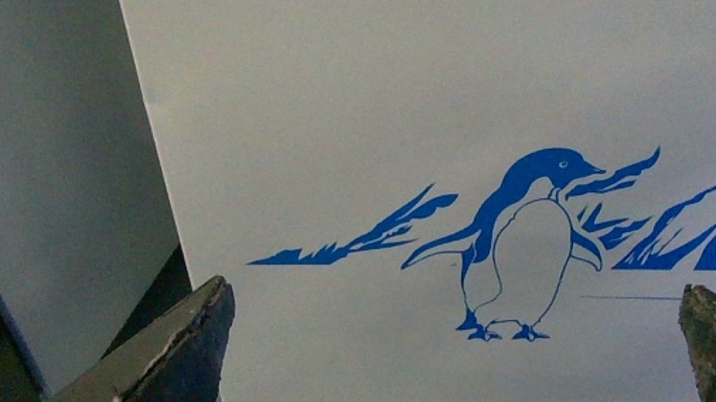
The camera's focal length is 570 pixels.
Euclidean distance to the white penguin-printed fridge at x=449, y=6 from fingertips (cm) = 16.1
